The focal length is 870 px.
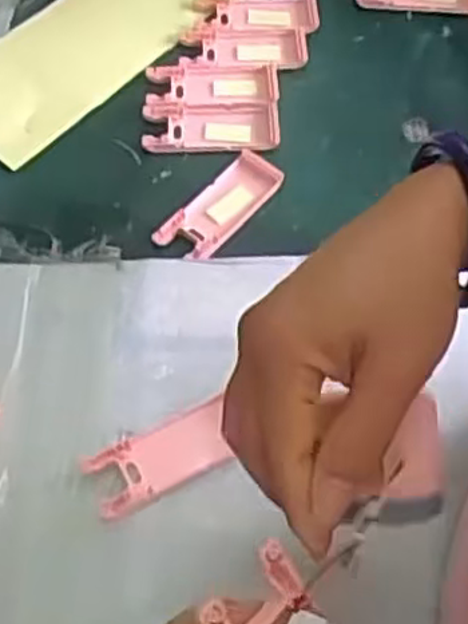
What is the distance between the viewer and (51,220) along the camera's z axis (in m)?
0.634

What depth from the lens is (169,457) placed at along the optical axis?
54.6cm

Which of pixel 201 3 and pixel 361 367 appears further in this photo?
pixel 201 3

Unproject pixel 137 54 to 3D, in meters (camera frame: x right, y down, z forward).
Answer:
(-0.082, -0.216, 0.715)

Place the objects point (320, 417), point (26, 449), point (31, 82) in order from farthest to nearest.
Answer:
point (31, 82) → point (26, 449) → point (320, 417)

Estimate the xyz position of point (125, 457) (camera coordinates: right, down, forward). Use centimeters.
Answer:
(-6.6, 8.7, 54.3)

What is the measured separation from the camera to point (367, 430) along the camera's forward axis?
0.316m

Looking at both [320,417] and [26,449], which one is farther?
[26,449]

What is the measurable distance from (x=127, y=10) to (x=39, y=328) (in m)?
0.313

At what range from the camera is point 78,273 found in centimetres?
59.5

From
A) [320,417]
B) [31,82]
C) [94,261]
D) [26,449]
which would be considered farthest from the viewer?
[31,82]

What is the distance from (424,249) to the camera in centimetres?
32.7

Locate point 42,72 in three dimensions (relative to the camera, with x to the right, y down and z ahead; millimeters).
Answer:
(-155, -192, 684)

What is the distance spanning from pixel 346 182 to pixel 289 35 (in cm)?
15.4

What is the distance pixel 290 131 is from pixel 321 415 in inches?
15.60

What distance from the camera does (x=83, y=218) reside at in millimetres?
638

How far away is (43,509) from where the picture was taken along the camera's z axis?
1.734ft

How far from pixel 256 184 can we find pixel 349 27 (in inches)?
7.48

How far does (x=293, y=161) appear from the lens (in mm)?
658

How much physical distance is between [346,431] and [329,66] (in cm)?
46.2

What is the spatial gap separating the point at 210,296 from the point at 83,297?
0.279 feet

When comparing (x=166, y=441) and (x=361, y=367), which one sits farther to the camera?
(x=166, y=441)

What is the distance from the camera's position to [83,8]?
713mm
